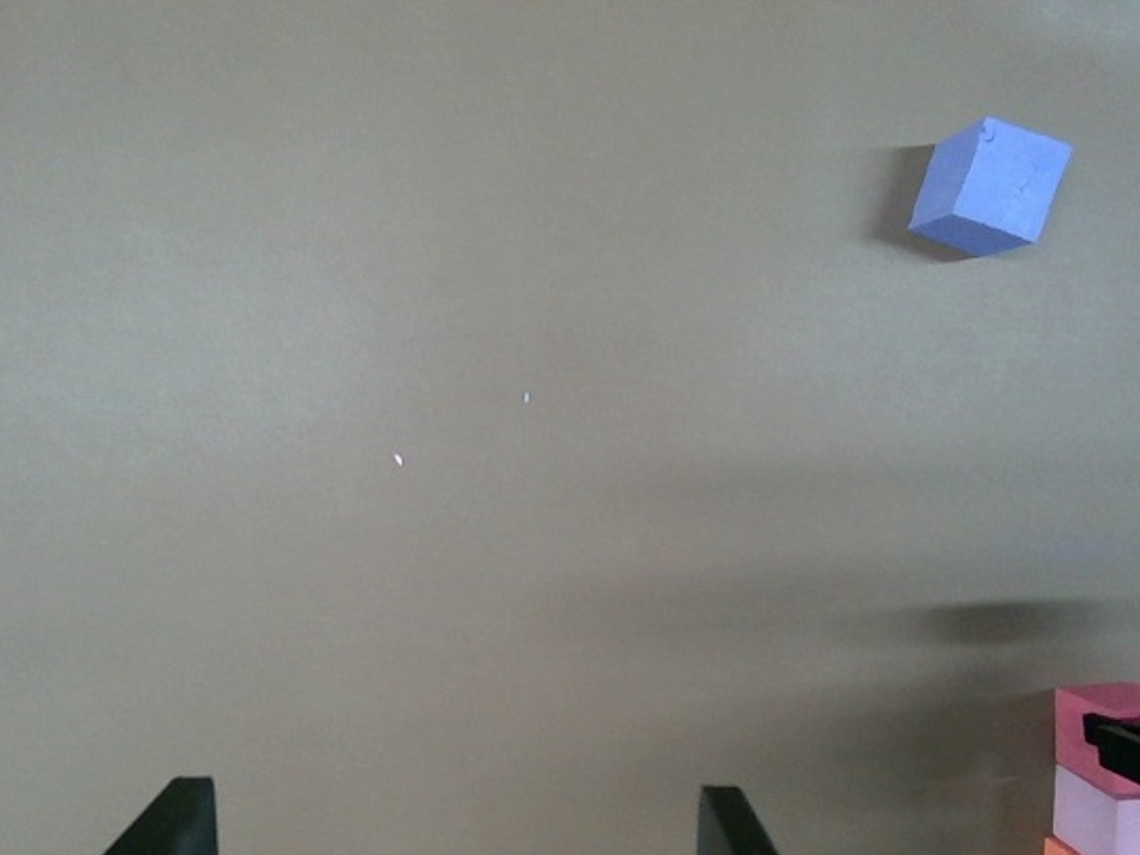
the purple-blue block near (995,174) how wide
Use cm. Leave out the unit.
Answer:
7.9
Estimate, in the real 3D scene, the distance from the pale pink block near (1126,837) to the purple-blue block near (995,174). Use cm. Leave out the unit.
Answer:
45.8
Compute the depth of the purple-blue block near (995,174) in camera coordinates. Use cm. Leave out the unit.
Answer:
51.2
What is the depth value of the pale pink block near (1126,837) in cm? Leave out the unit.
Answer:
56.5
